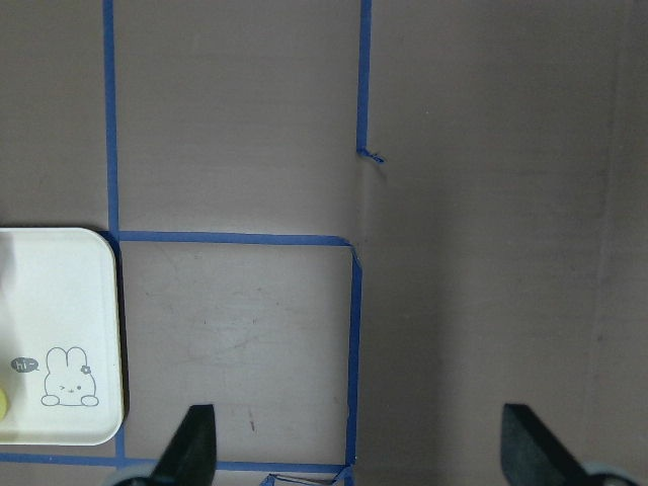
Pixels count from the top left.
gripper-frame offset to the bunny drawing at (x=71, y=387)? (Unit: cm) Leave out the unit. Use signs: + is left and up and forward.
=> +27.6, -12.4, +30.5
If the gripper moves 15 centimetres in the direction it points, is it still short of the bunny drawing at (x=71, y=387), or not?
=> Yep
